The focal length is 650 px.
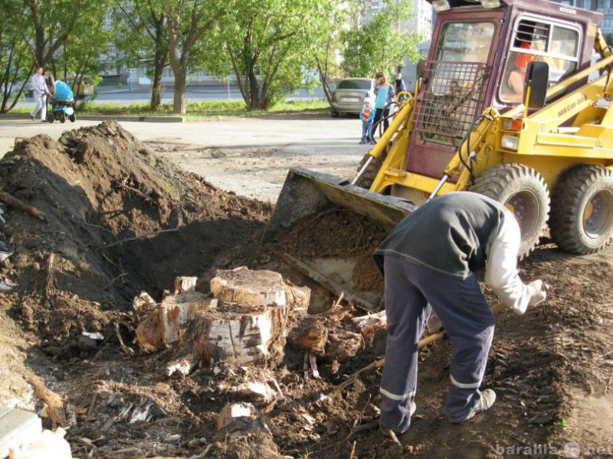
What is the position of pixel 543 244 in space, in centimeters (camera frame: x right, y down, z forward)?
(272, 17, 748)

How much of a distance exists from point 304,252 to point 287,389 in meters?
2.46

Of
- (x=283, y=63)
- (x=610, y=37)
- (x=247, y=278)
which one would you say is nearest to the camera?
(x=247, y=278)

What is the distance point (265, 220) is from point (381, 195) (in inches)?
96.5

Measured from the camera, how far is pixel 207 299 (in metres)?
5.37

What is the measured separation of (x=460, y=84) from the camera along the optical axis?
6.87 metres

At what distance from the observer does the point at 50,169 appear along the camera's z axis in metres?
7.05

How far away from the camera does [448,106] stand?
22.8 feet

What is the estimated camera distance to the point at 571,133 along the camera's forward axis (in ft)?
22.4

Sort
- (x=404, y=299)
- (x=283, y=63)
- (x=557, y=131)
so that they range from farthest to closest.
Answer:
(x=283, y=63)
(x=557, y=131)
(x=404, y=299)

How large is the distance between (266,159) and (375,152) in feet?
20.4

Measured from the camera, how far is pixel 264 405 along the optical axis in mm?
4398

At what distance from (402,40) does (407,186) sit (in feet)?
94.6

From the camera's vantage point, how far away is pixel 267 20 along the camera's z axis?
26922 mm

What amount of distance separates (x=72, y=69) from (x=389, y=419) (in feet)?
92.8

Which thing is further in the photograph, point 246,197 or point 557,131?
point 246,197

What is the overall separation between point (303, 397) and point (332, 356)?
56 cm

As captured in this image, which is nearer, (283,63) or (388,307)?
(388,307)

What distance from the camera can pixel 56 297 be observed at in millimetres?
5508

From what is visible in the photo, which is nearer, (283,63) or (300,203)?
(300,203)

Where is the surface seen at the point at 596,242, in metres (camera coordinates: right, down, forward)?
(3.16, 0.15, 7.12)

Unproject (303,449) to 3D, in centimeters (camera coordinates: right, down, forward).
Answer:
(-2, 136, 403)

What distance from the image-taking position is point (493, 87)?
6.57m
